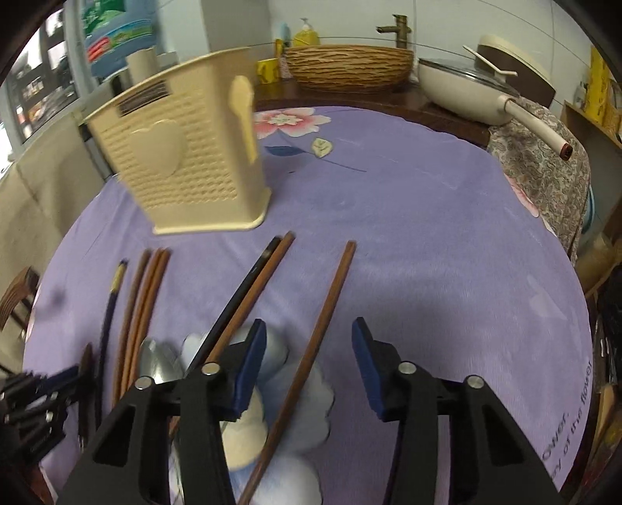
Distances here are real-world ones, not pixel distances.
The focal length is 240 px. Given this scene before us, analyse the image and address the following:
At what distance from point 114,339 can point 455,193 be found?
36.2 centimetres

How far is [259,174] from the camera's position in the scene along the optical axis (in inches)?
8.09

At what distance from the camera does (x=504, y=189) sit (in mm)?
206

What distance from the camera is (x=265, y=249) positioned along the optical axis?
18.8cm

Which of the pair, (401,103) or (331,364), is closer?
(331,364)

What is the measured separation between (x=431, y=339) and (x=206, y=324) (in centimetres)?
15.4

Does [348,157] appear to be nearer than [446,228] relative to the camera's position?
No

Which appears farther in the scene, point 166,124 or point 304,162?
point 304,162

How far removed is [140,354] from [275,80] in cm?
96.6

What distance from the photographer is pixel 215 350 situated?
0.453ft

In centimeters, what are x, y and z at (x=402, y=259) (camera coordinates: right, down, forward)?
(7.0, -0.3, 17.3)

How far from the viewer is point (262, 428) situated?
113 millimetres

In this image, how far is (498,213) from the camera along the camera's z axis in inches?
7.31

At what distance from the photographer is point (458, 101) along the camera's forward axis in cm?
35.9

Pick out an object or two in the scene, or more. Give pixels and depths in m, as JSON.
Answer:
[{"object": "lone brown chopstick", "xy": [311, 361], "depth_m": 0.136}]

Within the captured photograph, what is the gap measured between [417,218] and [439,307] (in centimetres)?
8.9

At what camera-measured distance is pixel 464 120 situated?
398 mm

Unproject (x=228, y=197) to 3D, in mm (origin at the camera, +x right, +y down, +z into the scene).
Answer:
(-68, -54, 185)
